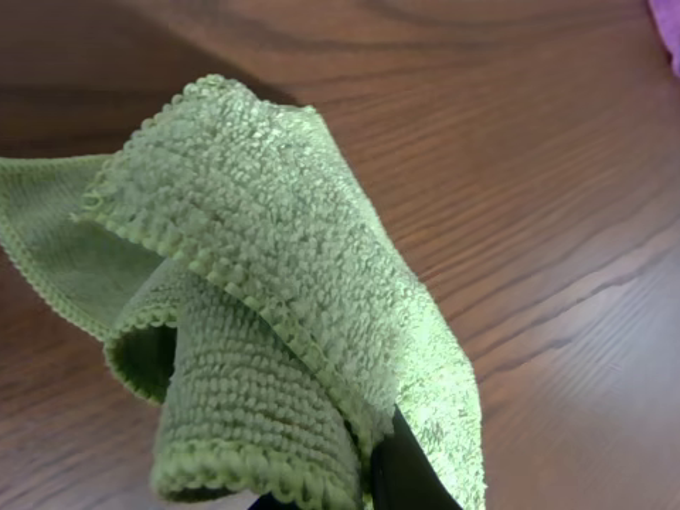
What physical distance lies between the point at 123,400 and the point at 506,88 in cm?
27.8

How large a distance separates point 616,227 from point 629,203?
0.029m

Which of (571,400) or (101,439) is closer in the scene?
(101,439)

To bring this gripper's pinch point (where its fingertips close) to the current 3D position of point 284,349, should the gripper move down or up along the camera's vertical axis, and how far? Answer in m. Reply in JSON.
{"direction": "up", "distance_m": 0.018}

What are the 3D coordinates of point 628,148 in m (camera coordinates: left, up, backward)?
(-0.229, 0.085, -0.357)

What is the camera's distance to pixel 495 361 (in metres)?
0.264

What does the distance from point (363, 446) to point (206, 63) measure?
0.184 meters

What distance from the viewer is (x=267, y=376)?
7.2cm

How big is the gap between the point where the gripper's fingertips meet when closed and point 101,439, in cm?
12.1

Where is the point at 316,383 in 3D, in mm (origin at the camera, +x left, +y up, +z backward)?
(4, -21, -76)

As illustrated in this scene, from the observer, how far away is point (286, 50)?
0.223 m

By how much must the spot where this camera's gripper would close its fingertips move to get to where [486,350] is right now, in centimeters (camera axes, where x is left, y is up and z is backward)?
(-8.3, -2.1, -16.7)

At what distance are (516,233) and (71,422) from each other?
0.818 feet

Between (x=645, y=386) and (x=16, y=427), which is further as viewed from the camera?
(x=645, y=386)

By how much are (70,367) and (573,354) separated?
28.4 cm

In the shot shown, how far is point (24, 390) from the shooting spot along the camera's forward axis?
0.161 metres

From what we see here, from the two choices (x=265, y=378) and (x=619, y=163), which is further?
(x=619, y=163)

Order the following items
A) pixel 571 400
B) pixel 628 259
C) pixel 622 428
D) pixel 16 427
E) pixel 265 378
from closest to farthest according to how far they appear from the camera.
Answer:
pixel 265 378 → pixel 16 427 → pixel 571 400 → pixel 622 428 → pixel 628 259

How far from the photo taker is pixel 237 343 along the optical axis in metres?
0.074

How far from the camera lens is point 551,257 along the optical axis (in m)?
0.298

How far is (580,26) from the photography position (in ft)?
1.131

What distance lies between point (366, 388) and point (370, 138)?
18.1 centimetres

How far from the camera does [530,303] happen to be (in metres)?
0.283

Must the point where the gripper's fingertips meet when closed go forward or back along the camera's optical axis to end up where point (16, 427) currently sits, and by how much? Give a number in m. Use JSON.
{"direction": "forward", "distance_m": 0.063}

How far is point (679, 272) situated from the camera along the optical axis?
1.228 ft

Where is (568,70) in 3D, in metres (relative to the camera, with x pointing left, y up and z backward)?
(-0.168, 0.136, -0.331)

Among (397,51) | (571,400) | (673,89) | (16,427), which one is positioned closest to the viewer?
(16,427)
